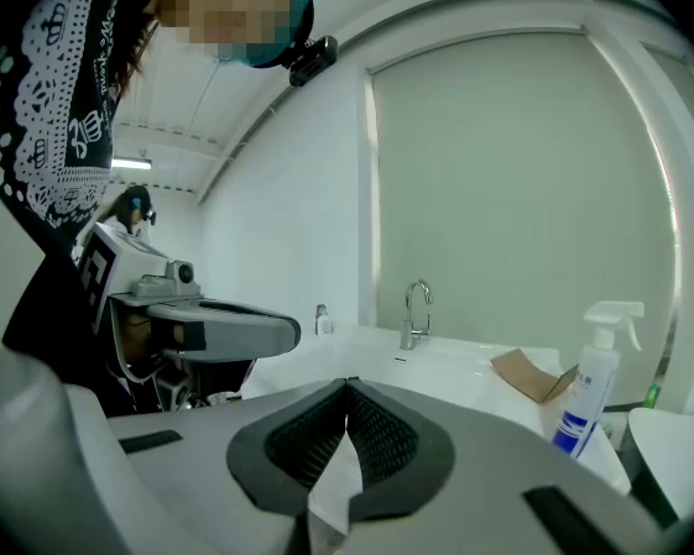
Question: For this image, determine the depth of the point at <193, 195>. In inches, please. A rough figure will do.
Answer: 114 in

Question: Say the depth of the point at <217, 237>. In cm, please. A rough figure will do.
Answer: 219 cm

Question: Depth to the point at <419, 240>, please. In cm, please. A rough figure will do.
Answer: 81 cm

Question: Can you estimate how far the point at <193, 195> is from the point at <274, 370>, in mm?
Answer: 4189 mm

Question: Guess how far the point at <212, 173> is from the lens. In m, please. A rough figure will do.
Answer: 2.33 m

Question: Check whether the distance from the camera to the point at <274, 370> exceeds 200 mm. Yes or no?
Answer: yes

